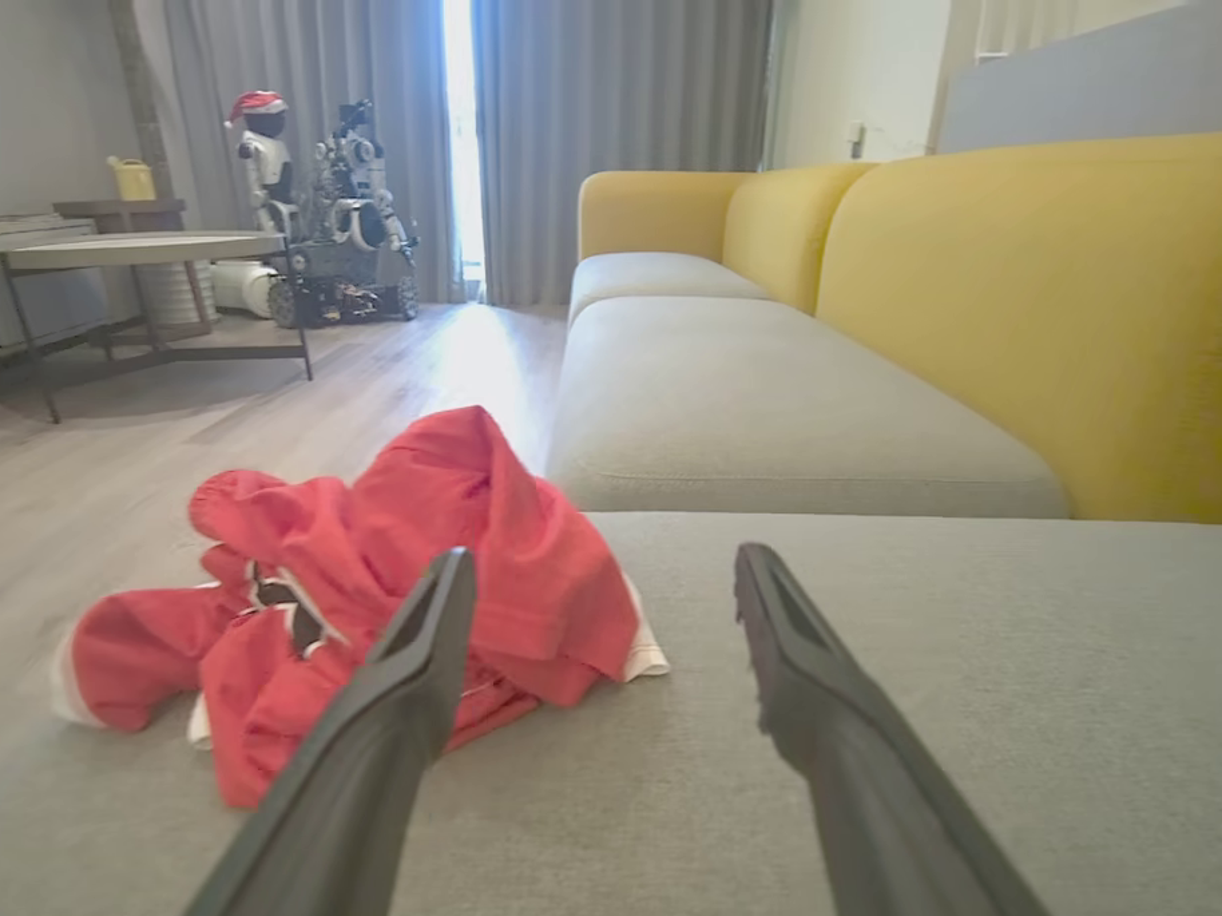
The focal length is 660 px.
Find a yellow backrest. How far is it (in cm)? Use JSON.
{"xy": [1167, 296], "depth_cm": 61.3}
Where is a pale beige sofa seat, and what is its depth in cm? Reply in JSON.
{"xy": [734, 412], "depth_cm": 76.0}
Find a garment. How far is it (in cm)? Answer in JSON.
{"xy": [258, 637], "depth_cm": 27.7}
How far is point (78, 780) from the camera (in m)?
0.276
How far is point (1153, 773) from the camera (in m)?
0.263
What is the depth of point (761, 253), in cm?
210.2
